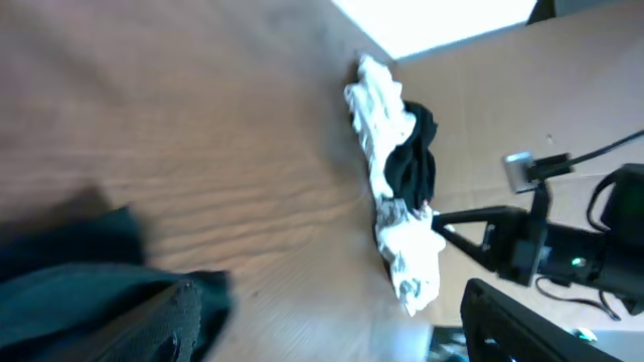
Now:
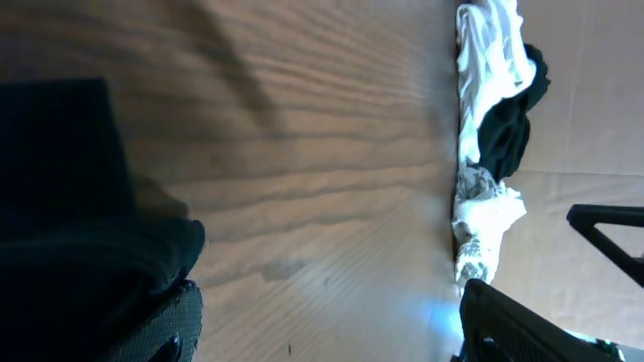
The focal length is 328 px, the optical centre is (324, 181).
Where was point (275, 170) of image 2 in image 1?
[206, 226]
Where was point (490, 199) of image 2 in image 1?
[402, 224]
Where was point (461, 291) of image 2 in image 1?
[405, 306]
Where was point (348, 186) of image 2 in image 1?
[263, 230]
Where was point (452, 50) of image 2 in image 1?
[347, 119]
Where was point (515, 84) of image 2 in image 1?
[402, 134]
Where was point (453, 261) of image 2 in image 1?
[389, 281]
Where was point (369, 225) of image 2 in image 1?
[287, 255]
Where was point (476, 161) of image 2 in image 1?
[391, 195]
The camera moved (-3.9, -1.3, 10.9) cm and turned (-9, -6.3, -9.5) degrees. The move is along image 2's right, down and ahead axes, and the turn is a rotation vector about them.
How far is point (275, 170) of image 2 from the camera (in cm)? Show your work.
In image 1: (206, 226)
Lens distortion: small
Without the rotation = (206, 226) rotated by (9, 6.3, 9.5) degrees = (244, 157)
Disparity in x = 244 - 275 = -31 px
Pixels from centre = 244 - 324 = -80 px
Depth = (focal length · move right - pixels from centre · move ahead) / disparity = (328 · (-3.9) - (-80) · 10.9) / (-31) = (-1279.2 - (-872)) / (-31) = -407.2 / (-31) = 13.1 cm
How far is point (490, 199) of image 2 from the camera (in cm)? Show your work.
In image 1: (402, 224)
Lens distortion: small
Without the rotation = (402, 224) rotated by (9, 6.3, 9.5) degrees = (436, 188)
Disparity in x = 436 - 490 = -54 px
Pixels from centre = 436 - 324 = 112 px
Depth = (focal length · move right - pixels from centre · move ahead) / disparity = (328 · (-3.9) - 112 · 10.9) / (-54) = (-1279.2 - 1220.8) / (-54) = -2500 / (-54) = 46.3 cm
